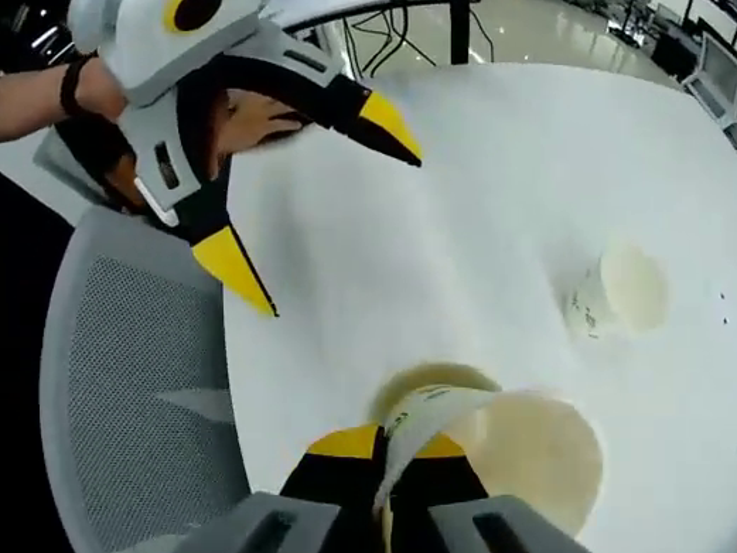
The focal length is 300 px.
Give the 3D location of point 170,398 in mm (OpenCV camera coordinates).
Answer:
(-199, 119, 230)

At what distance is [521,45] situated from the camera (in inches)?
61.33

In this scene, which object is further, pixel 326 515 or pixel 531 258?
pixel 531 258

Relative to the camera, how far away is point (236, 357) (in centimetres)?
26.1

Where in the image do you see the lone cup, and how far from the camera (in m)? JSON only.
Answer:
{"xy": [616, 292], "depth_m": 0.148}

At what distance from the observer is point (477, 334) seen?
234 millimetres

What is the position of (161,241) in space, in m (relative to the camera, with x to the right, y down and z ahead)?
(-0.223, -0.038, 0.262)

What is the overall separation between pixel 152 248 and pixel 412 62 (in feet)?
6.482

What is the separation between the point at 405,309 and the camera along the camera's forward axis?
0.253m

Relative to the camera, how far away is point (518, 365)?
21.8cm

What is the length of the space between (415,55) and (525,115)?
72.00 inches

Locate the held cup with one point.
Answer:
(509, 450)

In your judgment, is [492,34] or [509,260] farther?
[492,34]

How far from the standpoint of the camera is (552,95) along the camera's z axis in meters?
0.334

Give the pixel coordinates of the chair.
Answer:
(136, 413)

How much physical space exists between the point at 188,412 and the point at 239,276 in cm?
22.3

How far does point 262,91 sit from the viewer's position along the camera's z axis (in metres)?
0.139

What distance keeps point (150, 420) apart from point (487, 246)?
36.5 cm

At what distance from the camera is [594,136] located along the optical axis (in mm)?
295

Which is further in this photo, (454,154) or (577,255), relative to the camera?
(454,154)
